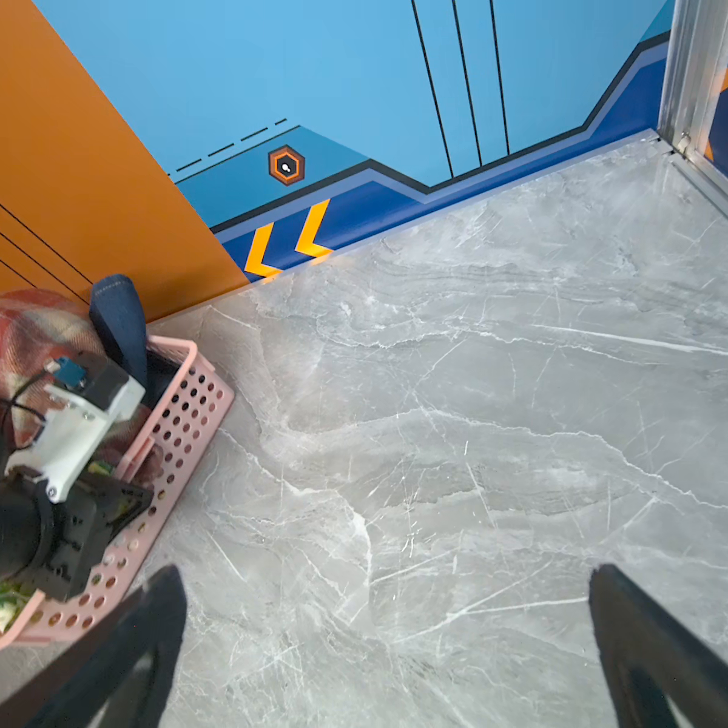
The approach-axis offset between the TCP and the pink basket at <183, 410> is 283 millimetres.
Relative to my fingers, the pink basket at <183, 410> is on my left.
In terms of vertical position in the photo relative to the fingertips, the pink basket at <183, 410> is further up.
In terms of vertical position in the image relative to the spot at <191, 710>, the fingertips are further up.
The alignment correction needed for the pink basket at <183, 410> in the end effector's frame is 199 millimetres to the left and 146 millimetres down.
